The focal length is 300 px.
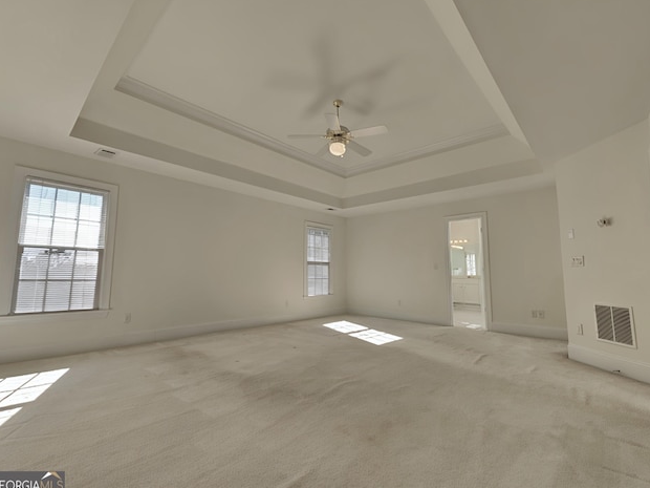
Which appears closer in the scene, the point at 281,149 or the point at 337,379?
the point at 337,379

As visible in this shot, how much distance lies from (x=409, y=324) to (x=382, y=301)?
1.10 m

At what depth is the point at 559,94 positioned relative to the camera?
2.49 m

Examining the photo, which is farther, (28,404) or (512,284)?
(512,284)

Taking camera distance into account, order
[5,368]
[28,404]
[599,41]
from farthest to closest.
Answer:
[5,368]
[28,404]
[599,41]

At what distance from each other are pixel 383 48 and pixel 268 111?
163 centimetres

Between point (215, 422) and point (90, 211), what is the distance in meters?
3.48

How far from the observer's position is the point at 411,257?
646cm

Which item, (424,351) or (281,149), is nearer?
(424,351)

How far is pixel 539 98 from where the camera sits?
255 centimetres

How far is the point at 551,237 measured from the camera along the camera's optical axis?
4800 millimetres

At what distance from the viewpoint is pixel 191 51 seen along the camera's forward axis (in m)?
2.74

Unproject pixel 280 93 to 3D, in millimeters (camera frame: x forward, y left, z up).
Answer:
(3359, 505, 1702)

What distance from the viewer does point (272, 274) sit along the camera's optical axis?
19.7ft

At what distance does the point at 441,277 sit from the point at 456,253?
5342 mm

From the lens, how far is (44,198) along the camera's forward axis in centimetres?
363

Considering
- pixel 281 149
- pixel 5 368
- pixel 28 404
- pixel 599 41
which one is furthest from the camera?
pixel 281 149

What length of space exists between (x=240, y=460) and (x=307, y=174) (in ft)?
15.6

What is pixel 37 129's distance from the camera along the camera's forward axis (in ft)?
10.5

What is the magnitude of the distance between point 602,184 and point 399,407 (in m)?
3.20

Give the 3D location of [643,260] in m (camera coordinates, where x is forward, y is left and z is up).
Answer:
(2.82, -3.03, -0.16)

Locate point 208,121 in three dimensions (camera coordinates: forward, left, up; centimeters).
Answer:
(396, 156, 164)

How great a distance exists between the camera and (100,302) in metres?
3.95
